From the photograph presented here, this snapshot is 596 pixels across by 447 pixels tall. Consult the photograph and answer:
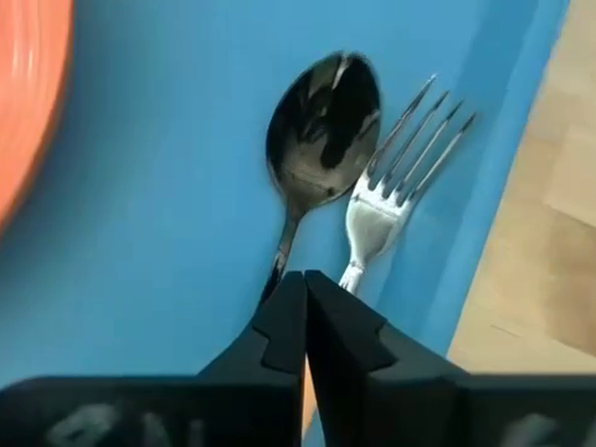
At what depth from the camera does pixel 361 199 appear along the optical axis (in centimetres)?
15.1

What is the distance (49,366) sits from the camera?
0.138 metres

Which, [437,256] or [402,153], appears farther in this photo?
[402,153]

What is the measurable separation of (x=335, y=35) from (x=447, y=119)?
0.056m

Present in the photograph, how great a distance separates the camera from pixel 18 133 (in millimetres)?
137

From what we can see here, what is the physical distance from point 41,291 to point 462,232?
0.150 metres

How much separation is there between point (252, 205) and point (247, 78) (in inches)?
1.97

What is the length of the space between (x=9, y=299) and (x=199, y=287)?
70 millimetres

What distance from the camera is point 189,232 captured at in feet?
0.486

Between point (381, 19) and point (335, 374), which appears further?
point (381, 19)

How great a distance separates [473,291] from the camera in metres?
0.159

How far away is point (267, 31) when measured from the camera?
0.159 meters

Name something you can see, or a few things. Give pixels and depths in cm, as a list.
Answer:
- dark spoon (323, 118): 14.2 cm

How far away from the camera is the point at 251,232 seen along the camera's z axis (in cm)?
15.0

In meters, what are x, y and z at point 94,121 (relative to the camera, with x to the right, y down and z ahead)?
(-0.077, -0.039, 0.148)

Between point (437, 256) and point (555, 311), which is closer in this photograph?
point (437, 256)

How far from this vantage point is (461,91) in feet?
0.530

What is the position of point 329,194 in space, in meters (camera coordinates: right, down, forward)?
(0.011, -0.011, 0.148)
